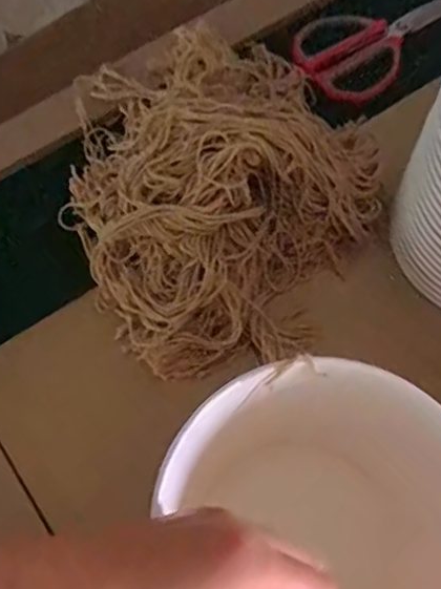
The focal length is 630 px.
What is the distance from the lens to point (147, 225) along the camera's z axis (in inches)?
17.88

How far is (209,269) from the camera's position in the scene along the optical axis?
44.3 cm

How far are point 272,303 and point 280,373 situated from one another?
0.17 metres

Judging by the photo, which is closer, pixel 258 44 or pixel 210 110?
pixel 210 110

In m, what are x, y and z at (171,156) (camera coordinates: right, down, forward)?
(-0.035, -0.099, 0.460)

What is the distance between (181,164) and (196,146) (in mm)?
18

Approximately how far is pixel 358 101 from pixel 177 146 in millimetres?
198

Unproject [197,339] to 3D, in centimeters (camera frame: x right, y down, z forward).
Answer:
(-1.6, 3.2, 45.1)

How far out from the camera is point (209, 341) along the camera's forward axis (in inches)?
17.80

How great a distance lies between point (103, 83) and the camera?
1.848ft

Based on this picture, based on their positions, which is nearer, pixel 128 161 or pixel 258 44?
pixel 128 161

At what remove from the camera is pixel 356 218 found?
0.48m

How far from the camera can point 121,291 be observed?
18.65 inches

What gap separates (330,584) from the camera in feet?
0.79

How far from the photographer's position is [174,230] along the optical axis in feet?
1.48

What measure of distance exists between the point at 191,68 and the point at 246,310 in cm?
20.8

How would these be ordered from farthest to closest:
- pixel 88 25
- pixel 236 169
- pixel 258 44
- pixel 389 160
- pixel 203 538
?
pixel 88 25 > pixel 258 44 > pixel 389 160 > pixel 236 169 > pixel 203 538

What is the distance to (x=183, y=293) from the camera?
451 mm

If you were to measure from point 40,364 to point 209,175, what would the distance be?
0.19m

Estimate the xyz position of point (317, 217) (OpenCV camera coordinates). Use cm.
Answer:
(7.4, -5.8, 48.4)

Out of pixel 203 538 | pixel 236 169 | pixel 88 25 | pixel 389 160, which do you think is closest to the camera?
pixel 203 538

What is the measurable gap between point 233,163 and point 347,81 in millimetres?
197

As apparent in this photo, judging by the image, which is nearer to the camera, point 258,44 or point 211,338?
point 211,338
